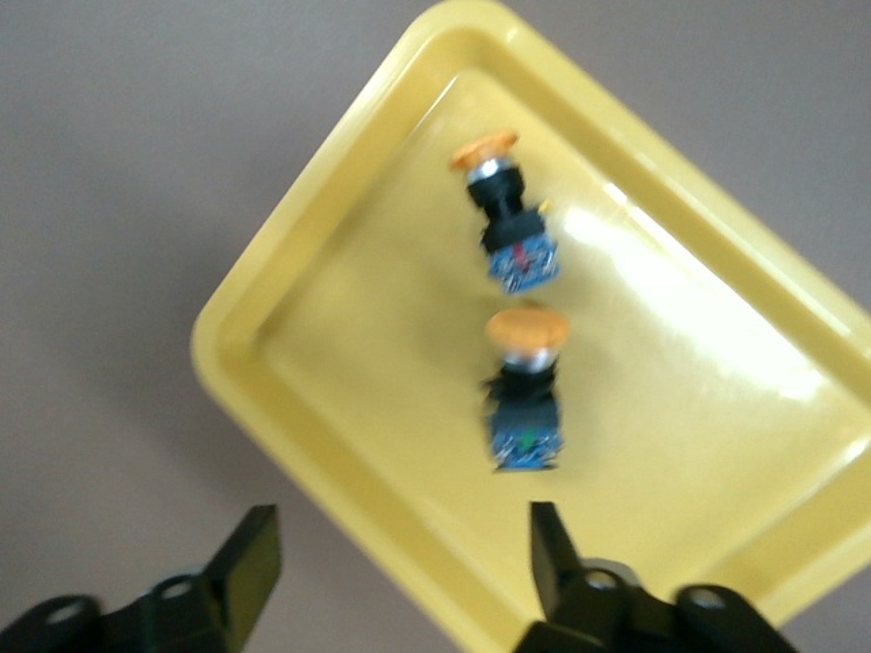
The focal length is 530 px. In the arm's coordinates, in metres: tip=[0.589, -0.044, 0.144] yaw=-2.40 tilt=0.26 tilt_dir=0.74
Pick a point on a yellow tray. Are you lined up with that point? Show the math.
Yellow tray: at (715, 380)
Where the gripper would land: (483, 403)
Gap right in the image ≈ 0.122 m
Gap up in the image ≈ 0.018 m
Image right, in the arm's axes = (cos(yaw), sin(yaw)) = (cos(-2.40), sin(-2.40)) = (-0.737, -0.675)
Image up, in the arm's axes = (-sin(yaw), cos(yaw)) = (0.675, -0.737)
Move = gap right × image right + gap up × image up = 0.122 × (-0.737, -0.675) + 0.018 × (0.675, -0.737) = (-0.078, -0.096) m
Target = tip + move = (0.589, -0.044) + (-0.078, -0.096) = (0.511, -0.140) m
Length of the move = √((-0.078)² + (-0.096)²) = 0.124 m
Lined up (within 0.02 m)? 0.124 ≥ 0.02, so no
